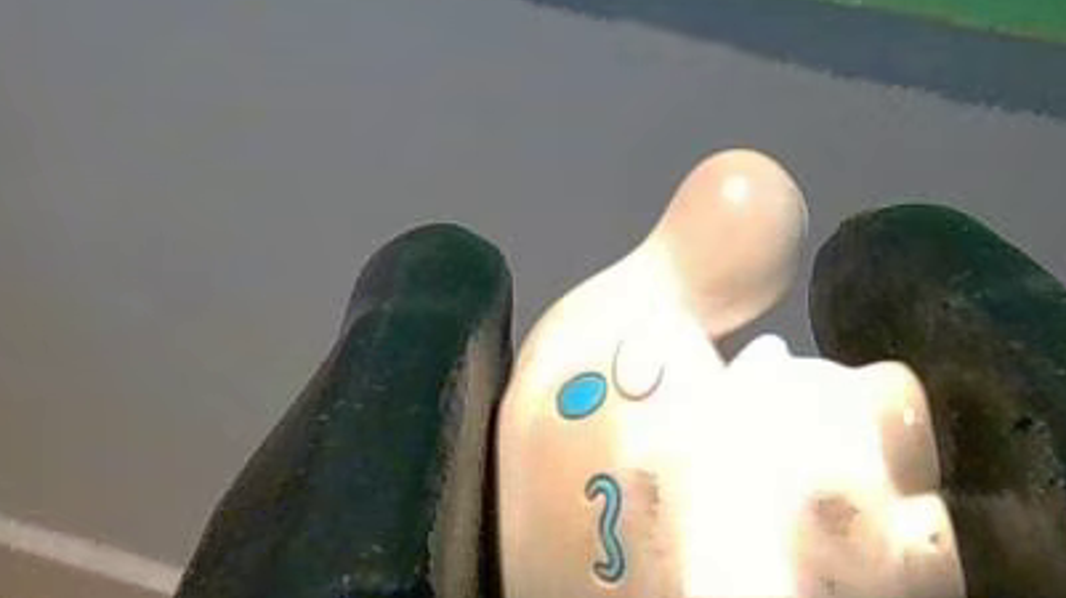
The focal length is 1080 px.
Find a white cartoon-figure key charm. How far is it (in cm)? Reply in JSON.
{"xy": [697, 503], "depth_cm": 7.5}
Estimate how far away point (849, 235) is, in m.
0.094
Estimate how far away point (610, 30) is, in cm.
41.6
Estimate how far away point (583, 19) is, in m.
0.416
